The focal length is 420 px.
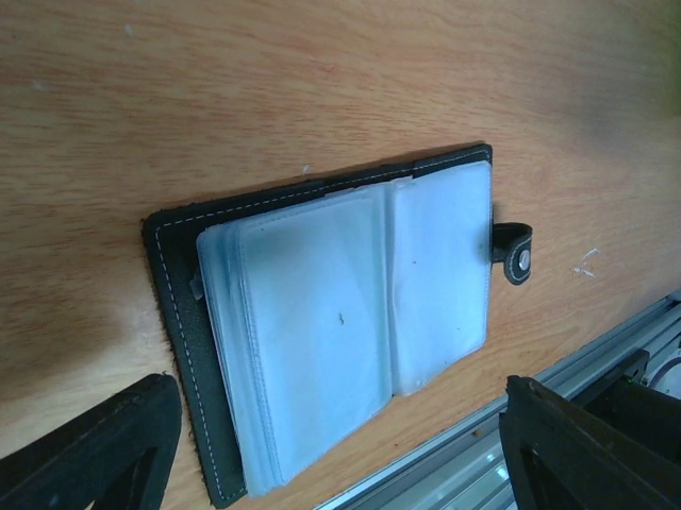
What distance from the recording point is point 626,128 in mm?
302

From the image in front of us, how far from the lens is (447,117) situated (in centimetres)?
17.4

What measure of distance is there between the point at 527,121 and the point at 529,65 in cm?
2.7

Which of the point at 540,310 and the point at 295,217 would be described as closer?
the point at 295,217

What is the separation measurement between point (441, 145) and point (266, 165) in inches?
3.31

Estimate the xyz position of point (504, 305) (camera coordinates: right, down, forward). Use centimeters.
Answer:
(9.8, 3.1, 24.4)

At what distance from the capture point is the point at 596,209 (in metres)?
0.30

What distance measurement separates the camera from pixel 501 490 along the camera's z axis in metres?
0.30

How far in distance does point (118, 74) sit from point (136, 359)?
0.07 metres

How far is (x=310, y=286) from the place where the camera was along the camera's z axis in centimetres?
13.4

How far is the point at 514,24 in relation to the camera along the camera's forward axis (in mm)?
190

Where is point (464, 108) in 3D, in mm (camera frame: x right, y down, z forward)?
(55, -62, 180)

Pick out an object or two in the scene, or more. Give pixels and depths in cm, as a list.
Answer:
- holder (331, 330): 14.4 cm

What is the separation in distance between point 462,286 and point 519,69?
10.9cm

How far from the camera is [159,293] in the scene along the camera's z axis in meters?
0.11

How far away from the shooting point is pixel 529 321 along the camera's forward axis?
0.27 m

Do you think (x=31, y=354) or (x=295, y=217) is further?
(x=295, y=217)
